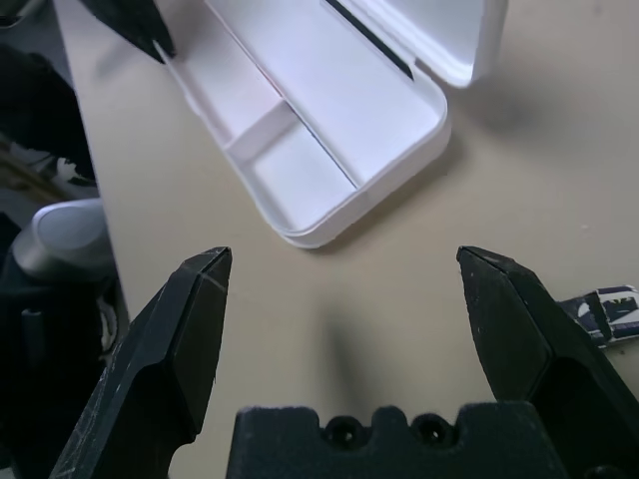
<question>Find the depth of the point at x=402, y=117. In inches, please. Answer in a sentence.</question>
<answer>The camera sees the point at x=402, y=117 at a depth of 6.4 in.</answer>
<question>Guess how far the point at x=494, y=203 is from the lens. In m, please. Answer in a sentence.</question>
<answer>Measured from the camera, the point at x=494, y=203 is 0.144 m away.</answer>
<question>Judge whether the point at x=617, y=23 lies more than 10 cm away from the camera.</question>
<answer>Yes</answer>
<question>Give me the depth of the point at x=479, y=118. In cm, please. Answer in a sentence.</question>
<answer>The camera is separated from the point at x=479, y=118 by 16.0 cm.</answer>
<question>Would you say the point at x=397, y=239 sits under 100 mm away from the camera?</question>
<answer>No</answer>
